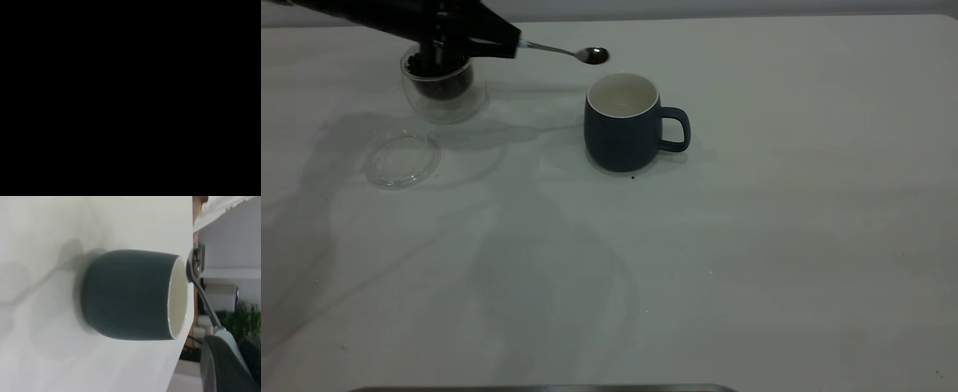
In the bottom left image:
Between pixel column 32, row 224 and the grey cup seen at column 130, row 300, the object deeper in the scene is the grey cup seen at column 130, row 300.
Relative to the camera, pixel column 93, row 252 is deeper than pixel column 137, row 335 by 38 mm.
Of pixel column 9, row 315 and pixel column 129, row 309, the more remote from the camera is pixel column 129, row 309.
